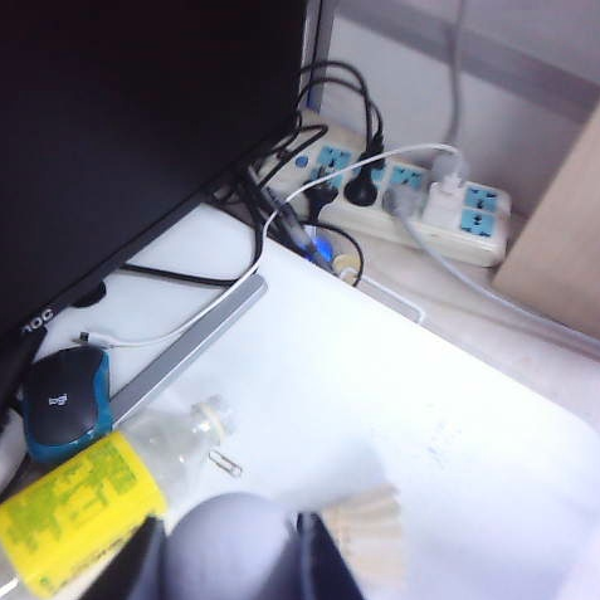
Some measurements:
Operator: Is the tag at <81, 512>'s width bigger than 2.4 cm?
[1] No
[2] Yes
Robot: [2] Yes
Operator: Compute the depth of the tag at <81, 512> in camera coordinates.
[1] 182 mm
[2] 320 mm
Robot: [2] 320 mm
